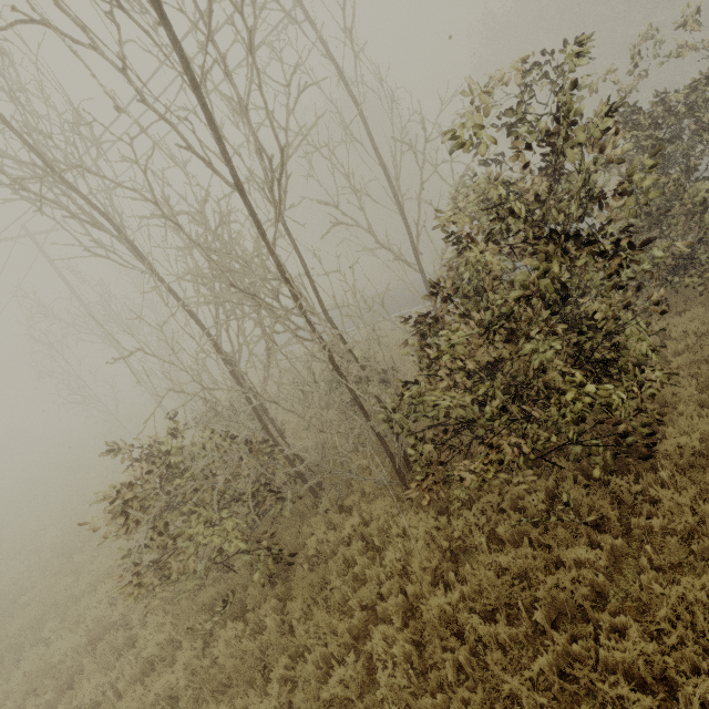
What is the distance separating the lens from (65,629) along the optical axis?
26.8ft

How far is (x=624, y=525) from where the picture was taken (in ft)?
16.3

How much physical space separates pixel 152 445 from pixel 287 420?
6969 millimetres

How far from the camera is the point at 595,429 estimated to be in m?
6.49

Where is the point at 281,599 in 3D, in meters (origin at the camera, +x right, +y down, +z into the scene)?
(-1.34, 4.52, 6.53)

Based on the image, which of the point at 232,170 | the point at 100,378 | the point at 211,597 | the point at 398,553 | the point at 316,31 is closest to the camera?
the point at 232,170

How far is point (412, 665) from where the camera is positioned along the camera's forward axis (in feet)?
15.3

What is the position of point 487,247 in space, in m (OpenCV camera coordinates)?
(1.50, -1.20, 3.98)

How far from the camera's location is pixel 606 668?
3691 mm

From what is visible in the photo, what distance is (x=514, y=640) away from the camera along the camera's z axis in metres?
4.38

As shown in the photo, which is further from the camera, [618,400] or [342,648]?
[342,648]

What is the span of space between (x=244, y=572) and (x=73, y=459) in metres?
23.8

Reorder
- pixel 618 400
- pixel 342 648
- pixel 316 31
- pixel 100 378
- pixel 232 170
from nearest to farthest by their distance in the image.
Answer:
pixel 618 400, pixel 232 170, pixel 342 648, pixel 316 31, pixel 100 378

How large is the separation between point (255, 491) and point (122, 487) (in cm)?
208

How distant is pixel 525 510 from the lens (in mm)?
5828

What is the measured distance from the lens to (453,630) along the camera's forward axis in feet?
15.3

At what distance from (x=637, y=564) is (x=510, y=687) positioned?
227 cm

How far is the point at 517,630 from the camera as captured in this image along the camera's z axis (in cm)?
432

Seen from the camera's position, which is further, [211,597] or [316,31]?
[316,31]

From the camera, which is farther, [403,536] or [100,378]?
[100,378]

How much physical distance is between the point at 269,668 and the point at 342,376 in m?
4.64
